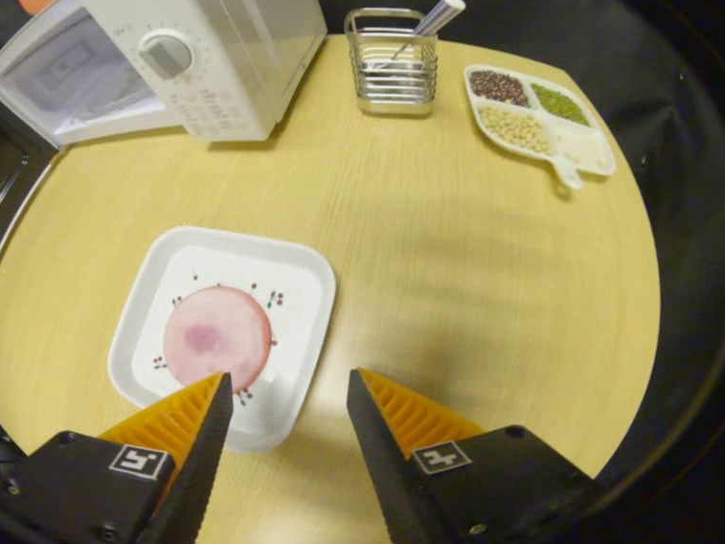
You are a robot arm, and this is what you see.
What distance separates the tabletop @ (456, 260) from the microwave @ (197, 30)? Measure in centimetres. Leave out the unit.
22.9
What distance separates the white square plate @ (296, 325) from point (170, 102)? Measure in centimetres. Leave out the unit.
20.9
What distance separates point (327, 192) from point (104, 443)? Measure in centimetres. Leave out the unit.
21.5
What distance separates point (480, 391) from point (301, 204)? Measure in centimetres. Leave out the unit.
18.9
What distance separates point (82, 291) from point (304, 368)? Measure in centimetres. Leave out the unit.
22.2
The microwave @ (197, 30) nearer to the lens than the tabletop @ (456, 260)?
Yes.
